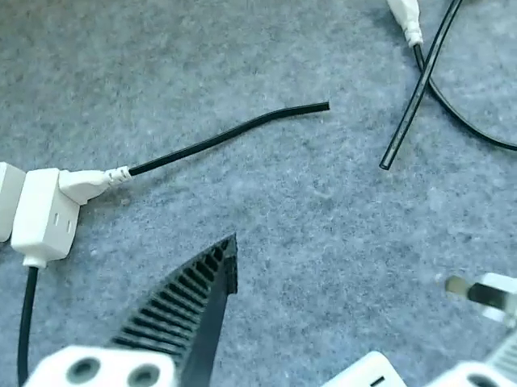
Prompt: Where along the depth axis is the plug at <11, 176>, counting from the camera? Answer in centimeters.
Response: It's 23.6 centimeters away.

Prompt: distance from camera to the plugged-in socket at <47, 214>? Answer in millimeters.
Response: Depth: 203 millimeters.

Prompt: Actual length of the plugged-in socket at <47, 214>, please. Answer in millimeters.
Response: I'd put the plugged-in socket at <47, 214> at 56 millimeters.

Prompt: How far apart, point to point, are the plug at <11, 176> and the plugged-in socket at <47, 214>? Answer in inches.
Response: Estimated: 2.3 inches.

